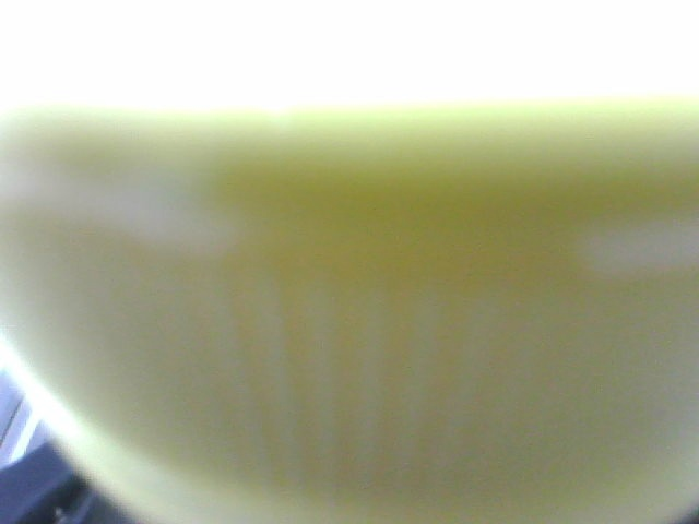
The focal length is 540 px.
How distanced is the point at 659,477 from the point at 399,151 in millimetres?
69

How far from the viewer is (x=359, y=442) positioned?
2.48 inches

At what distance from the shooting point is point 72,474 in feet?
0.215

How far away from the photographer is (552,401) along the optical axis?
7.1 cm

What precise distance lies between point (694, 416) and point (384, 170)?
0.169ft

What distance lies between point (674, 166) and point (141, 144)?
0.234 ft

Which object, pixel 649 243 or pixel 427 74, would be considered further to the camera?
pixel 427 74

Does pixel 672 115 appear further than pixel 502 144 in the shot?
Yes

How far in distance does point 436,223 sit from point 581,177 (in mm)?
21

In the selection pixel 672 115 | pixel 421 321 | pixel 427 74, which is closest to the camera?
pixel 421 321

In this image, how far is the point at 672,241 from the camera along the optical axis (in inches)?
2.40

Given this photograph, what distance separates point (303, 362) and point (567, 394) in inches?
1.42

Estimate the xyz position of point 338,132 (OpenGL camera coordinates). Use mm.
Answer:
(-1, 16, -72)

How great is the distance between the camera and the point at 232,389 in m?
0.063

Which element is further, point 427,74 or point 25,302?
point 427,74

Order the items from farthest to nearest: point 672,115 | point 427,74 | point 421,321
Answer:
point 427,74 → point 672,115 → point 421,321

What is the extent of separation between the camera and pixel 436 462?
0.084m

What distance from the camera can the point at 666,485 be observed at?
0.090 meters

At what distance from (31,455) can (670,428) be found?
8.3 cm

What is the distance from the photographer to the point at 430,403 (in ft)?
0.209

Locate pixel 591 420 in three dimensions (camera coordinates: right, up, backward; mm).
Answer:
(37, -26, -82)

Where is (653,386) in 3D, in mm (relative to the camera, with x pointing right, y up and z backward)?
(37, -17, -65)

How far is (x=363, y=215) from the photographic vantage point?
61 millimetres
